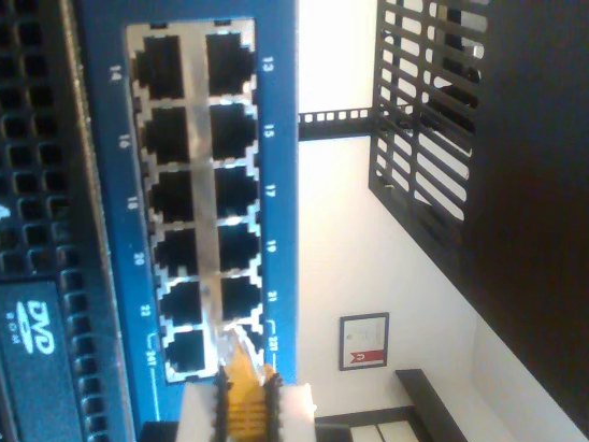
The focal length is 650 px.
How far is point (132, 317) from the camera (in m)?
0.159
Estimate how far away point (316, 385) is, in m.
2.839
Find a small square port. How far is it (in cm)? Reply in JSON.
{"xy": [231, 61], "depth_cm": 13.7}
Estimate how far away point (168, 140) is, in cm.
14.3
